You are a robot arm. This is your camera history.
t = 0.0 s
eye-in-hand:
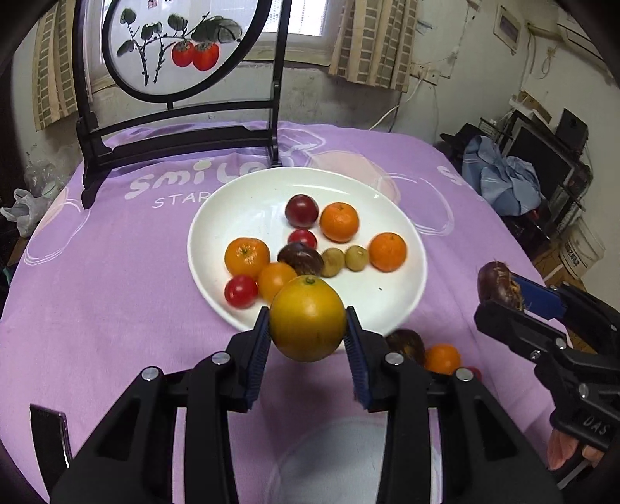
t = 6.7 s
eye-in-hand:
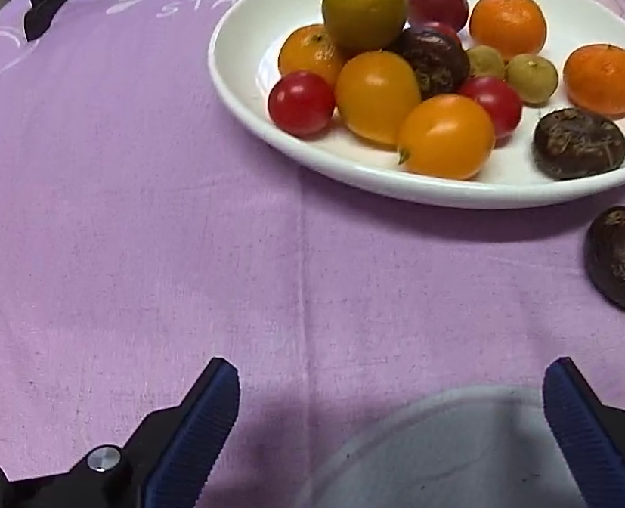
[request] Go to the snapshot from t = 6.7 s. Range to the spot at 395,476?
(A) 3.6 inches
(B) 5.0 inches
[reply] (B) 5.0 inches
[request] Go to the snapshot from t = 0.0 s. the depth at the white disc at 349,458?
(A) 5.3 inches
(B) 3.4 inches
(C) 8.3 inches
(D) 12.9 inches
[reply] (A) 5.3 inches
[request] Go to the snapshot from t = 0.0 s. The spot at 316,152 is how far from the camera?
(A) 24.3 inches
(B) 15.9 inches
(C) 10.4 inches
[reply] (B) 15.9 inches
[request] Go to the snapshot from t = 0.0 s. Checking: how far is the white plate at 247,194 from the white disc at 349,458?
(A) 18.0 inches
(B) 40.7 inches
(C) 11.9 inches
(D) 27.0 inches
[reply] (C) 11.9 inches
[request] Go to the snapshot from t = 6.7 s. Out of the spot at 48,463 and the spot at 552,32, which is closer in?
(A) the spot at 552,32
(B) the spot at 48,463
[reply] (B) the spot at 48,463
